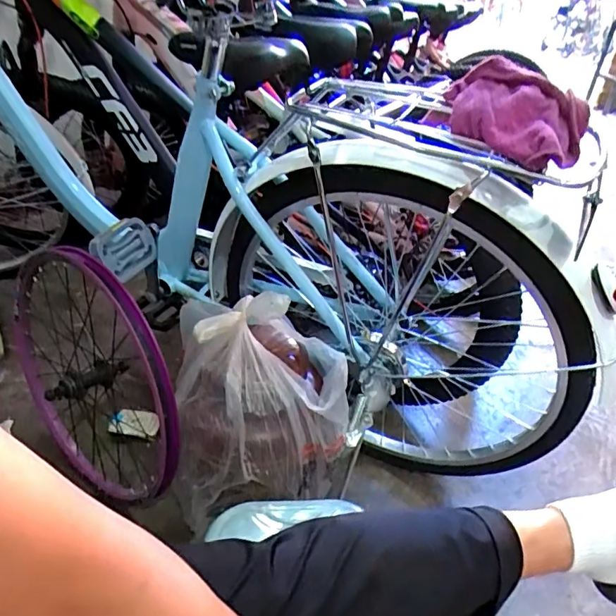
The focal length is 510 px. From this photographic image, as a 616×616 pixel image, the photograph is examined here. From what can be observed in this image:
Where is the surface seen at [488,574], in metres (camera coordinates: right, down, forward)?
(0.184, 0.272, 0.517)

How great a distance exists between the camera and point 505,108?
50.7cm

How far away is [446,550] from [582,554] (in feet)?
0.523

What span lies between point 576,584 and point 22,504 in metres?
0.852

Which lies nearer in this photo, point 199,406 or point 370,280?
point 199,406

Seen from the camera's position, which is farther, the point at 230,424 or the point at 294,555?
the point at 230,424

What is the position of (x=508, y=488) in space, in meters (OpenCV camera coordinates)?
(0.371, 0.333, 0.934)

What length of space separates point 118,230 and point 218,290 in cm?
24.5

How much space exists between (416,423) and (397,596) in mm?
564

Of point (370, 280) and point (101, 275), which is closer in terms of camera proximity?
point (101, 275)

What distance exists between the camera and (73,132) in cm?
140.1

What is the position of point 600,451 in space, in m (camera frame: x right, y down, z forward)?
(0.578, 0.284, 1.000)

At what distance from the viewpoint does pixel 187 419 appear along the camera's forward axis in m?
0.676

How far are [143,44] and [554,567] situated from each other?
1313 mm

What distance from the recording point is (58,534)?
0.819ft

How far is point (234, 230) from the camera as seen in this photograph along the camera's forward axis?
78.3cm

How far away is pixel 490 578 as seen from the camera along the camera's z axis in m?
0.517

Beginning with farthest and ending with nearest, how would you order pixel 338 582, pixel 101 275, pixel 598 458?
pixel 598 458 > pixel 101 275 > pixel 338 582

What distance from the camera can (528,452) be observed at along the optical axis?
75.8cm

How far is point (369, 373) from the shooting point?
2.423ft

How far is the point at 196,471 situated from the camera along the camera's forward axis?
0.684 metres

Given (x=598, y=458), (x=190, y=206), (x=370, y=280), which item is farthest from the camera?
(x=598, y=458)

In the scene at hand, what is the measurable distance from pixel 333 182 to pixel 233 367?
10.40 inches
